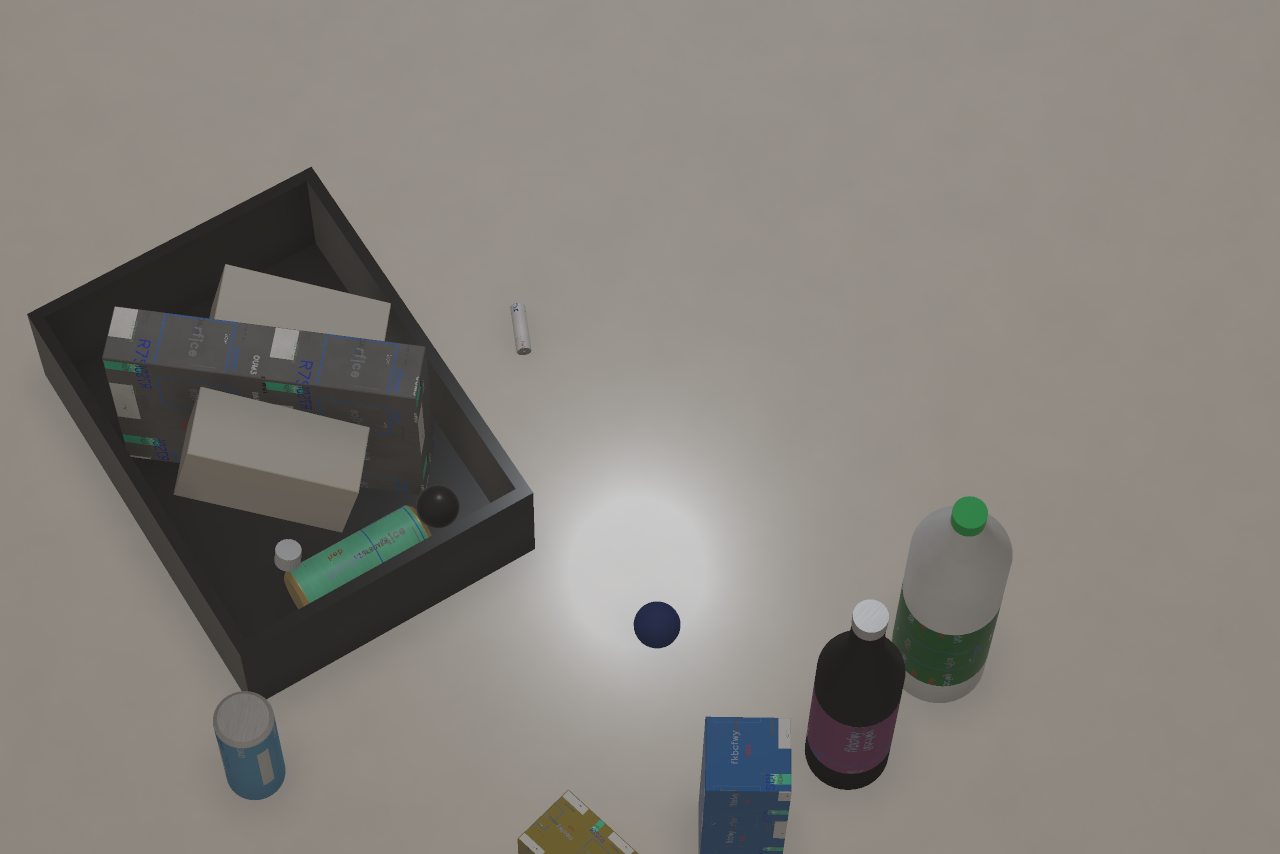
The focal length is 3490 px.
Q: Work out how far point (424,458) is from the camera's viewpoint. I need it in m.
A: 3.21 m
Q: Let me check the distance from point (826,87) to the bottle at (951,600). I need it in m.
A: 0.70 m
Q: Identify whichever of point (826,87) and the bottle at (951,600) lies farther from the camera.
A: point (826,87)
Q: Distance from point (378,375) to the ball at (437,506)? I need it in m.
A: 0.15 m
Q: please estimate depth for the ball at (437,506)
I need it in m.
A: 3.16 m
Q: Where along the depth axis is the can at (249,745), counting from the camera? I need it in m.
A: 3.00 m
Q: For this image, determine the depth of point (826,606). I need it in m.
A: 3.21 m
